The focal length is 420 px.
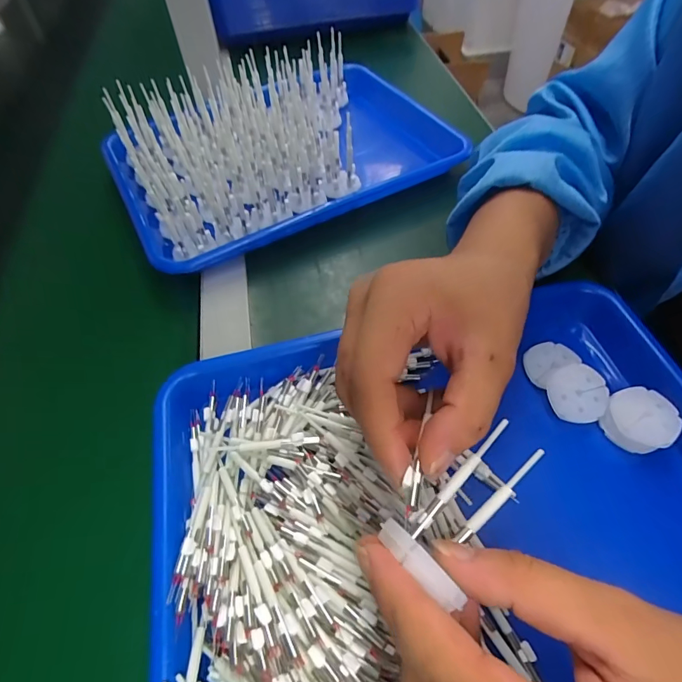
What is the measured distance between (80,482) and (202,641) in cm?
64.3

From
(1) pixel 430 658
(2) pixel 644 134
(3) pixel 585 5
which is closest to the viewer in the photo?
(1) pixel 430 658

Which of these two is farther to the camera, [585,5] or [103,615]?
[585,5]

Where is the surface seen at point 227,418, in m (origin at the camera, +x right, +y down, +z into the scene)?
(-0.070, 0.048, 0.258)

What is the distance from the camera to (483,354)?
0.616 ft

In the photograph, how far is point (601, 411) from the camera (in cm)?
26.6

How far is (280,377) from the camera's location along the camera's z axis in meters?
0.292

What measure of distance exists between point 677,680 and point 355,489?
148 millimetres

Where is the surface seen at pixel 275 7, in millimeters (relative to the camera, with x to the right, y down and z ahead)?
(-92, -466, 582)

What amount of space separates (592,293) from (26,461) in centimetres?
80.8

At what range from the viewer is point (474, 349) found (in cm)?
18.9

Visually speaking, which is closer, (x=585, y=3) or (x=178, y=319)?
(x=178, y=319)

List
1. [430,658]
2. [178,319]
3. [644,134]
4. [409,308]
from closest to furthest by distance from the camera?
[430,658] < [409,308] < [644,134] < [178,319]

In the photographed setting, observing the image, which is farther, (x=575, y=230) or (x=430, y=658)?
(x=575, y=230)

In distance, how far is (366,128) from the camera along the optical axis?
51.6cm

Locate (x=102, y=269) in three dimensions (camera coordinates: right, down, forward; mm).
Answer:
(-339, -101, 591)

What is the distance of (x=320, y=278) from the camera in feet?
1.187

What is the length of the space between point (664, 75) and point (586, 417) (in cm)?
21.2

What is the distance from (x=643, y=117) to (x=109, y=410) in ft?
2.554

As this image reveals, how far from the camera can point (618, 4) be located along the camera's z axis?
134.3 centimetres

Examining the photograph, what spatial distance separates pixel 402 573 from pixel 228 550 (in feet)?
0.367

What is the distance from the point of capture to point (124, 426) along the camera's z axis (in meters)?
0.725

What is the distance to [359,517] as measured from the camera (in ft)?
0.730
